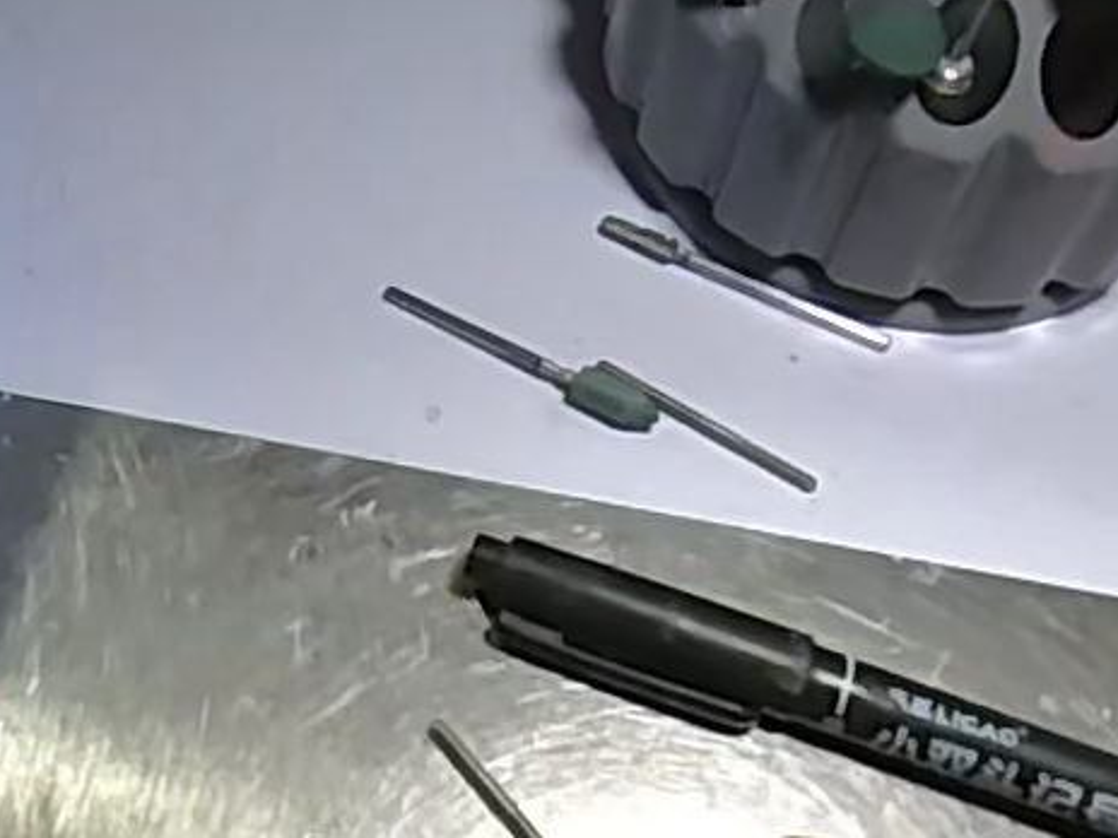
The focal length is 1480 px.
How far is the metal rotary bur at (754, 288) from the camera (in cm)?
24.4
